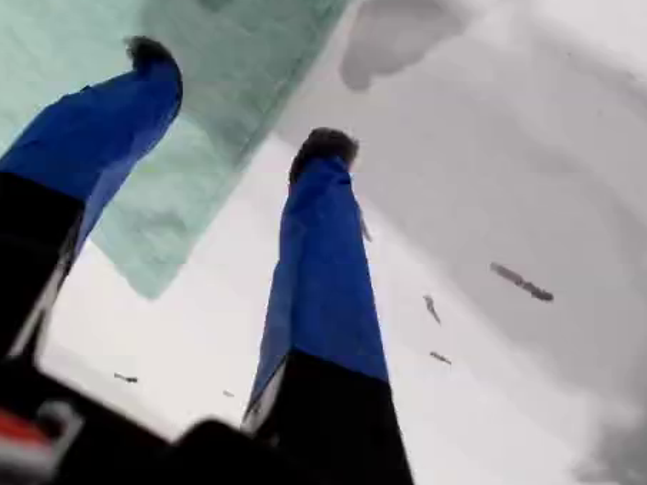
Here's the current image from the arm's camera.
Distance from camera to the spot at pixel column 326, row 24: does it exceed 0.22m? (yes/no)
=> No
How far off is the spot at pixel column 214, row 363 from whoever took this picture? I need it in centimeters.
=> 27.3cm.
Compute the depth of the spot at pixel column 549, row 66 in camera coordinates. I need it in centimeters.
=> Depth: 14.7cm.
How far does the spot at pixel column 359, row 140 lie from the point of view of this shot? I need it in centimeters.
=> Its depth is about 17.6cm.
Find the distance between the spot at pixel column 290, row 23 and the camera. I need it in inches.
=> 6.3in, roughly.
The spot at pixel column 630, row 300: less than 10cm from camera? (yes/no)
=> No
